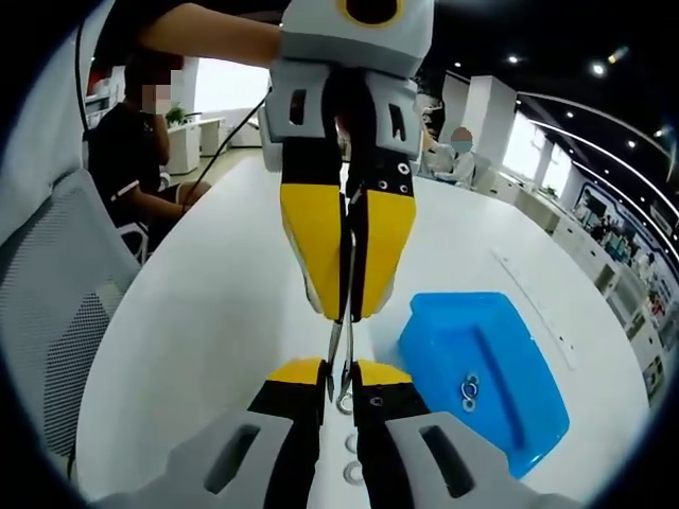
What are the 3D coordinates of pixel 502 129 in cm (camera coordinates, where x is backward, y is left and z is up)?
(-277.9, -292.9, 236.1)

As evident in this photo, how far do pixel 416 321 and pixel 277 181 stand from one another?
16.81 inches

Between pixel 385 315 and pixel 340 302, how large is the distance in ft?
0.507

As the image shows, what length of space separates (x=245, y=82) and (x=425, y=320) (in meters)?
4.780

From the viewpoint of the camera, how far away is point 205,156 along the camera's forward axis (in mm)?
3234

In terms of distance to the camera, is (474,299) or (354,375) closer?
(354,375)

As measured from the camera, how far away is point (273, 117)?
0.077 metres

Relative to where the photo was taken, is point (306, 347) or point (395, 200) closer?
point (395, 200)

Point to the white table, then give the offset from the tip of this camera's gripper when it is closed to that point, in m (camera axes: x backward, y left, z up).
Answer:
(203, 319), offset (-0.047, 0.131, 0.006)

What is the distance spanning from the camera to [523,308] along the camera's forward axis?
25.4 centimetres

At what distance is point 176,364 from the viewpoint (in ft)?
0.428

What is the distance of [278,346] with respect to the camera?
17.1cm

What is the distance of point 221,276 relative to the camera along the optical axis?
0.720ft

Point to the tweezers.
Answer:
(349,337)

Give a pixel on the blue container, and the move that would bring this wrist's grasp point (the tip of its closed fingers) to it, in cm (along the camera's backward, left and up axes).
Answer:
[508,330], offset (-4.6, -16.5, -1.0)

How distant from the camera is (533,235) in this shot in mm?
550

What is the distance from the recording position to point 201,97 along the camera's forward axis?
2.918m

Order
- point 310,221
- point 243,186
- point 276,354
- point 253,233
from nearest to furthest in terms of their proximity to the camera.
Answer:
point 310,221 < point 276,354 < point 253,233 < point 243,186

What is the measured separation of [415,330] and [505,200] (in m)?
3.315

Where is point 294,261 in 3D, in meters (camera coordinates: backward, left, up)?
(-0.260, 0.055, -0.002)
